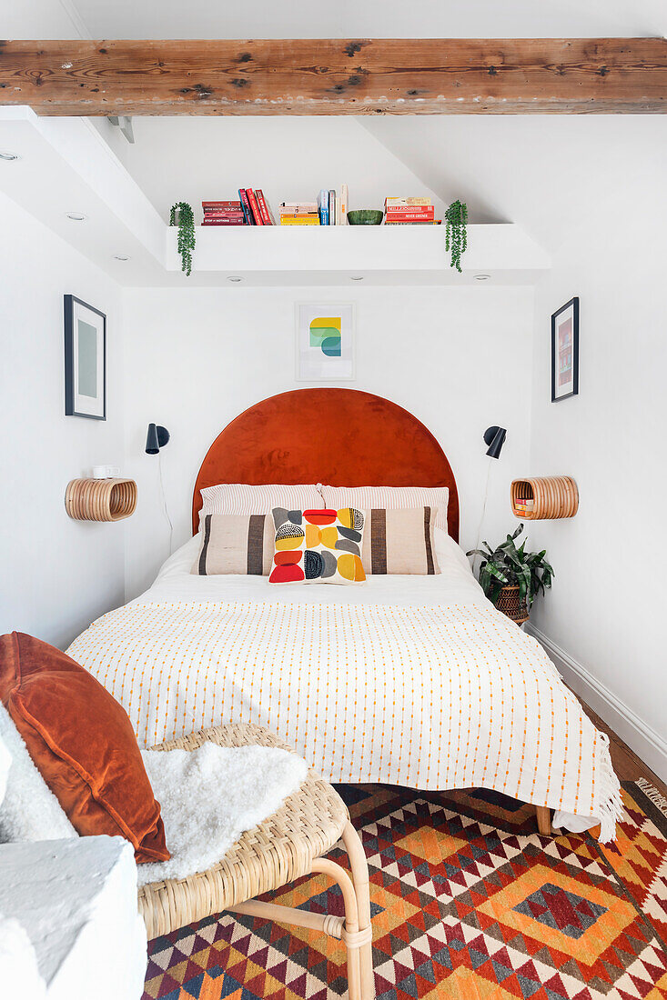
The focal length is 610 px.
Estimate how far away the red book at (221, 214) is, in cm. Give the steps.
Edge pixels: (203, 212), (243, 213)
Physical size ≈ 22.1 cm
Size in pixels = √((243 - 203)² + (213 - 212)²) = 40 px
Depth = focal length × physical size / size in pixels = 610 × 22.1 / 40 = 337.0 cm
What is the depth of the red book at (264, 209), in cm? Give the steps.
Edge pixels: (258, 189), (269, 225)
Physical size ≈ 21.0 cm
Size in pixels = √((269 - 258)² + (225 - 189)²) = 38 px
Depth = focal length × physical size / size in pixels = 610 × 21.0 / 38 = 337.1 cm
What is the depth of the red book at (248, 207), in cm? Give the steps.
Edge pixels: (242, 188), (251, 225)
Physical size ≈ 21.3 cm
Size in pixels = √((251 - 242)² + (225 - 188)²) = 38 px
Depth = focal length × physical size / size in pixels = 610 × 21.3 / 38 = 341.9 cm
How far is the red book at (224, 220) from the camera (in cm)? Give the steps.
Edge pixels: (202, 220), (245, 220)
Physical size ≈ 23.9 cm
Size in pixels = 245 - 202 = 43 px
Depth = focal length × physical size / size in pixels = 610 × 23.9 / 43 = 339.0 cm
